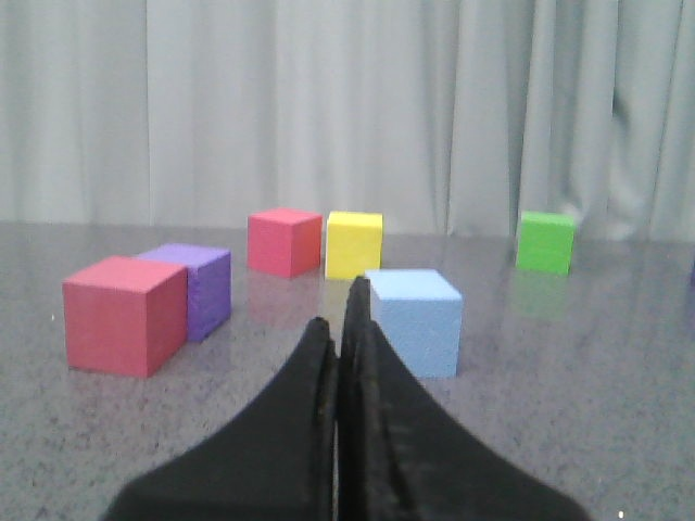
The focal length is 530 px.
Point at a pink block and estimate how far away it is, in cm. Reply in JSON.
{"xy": [124, 303], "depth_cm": 34.9}
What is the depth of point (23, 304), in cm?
47.4
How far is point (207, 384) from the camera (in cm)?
35.6
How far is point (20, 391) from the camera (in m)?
0.34
